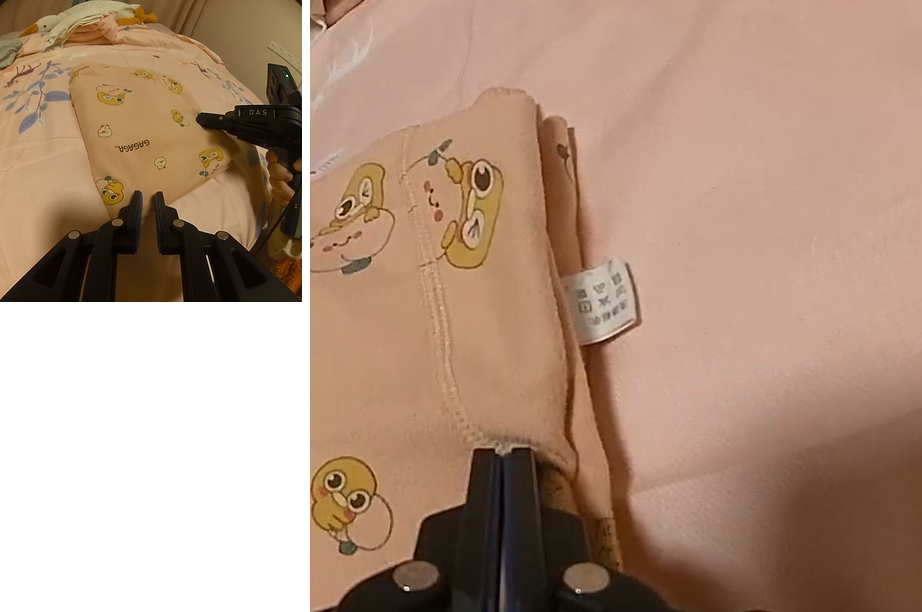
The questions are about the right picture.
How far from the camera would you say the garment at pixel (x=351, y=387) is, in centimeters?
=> Around 14.2 cm.
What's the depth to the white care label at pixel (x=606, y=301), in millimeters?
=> Around 146 mm.
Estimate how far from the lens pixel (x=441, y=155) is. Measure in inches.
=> Around 6.6 in.
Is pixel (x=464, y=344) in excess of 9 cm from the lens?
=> Yes.
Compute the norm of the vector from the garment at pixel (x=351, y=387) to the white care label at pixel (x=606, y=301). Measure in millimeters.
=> Around 75 mm.
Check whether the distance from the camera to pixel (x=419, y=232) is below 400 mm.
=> Yes.
